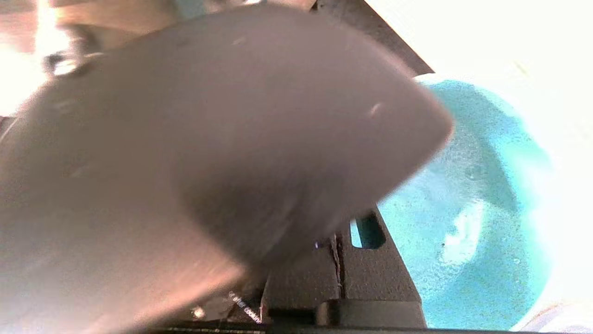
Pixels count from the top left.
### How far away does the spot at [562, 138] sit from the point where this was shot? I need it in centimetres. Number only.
22.5

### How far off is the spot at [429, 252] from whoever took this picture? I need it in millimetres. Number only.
162

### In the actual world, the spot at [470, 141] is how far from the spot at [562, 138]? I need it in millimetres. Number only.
129

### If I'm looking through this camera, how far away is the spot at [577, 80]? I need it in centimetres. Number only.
22.7

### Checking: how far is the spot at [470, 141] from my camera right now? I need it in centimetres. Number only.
15.9

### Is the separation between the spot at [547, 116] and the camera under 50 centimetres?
Yes.

